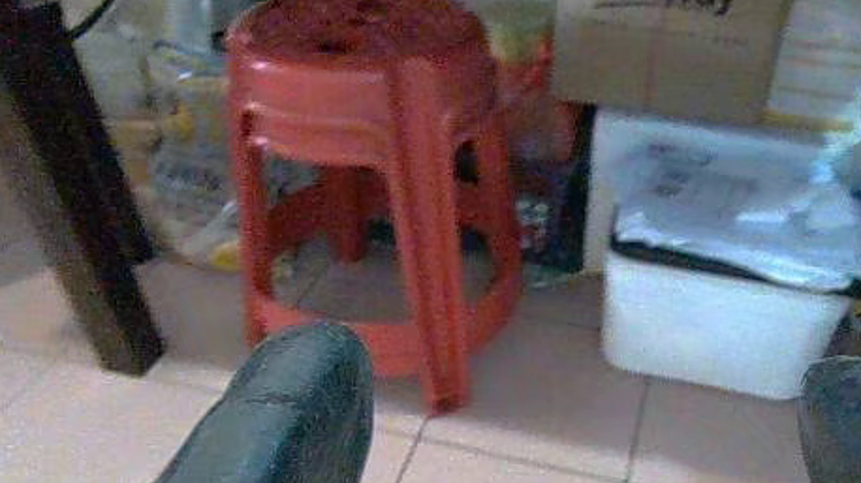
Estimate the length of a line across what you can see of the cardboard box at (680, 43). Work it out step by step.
Real size ≈ 29.5 cm
Edge pixels: (556, 29), (774, 55)
Apparent size = sqrt((774 - 556)^2 + (55 - 29)^2) = 220 px
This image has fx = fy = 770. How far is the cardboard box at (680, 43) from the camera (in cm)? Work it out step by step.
Depth = focal length * real size / apparent size = 770 * 29.5 / 220 = 103.2 cm
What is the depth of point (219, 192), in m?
1.142
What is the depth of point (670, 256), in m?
0.938
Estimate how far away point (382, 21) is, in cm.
87.1
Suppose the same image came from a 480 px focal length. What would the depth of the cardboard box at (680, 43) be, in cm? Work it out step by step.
Depth = focal length * real size / apparent size = 480 * 29.5 / 220 = 64.4 cm
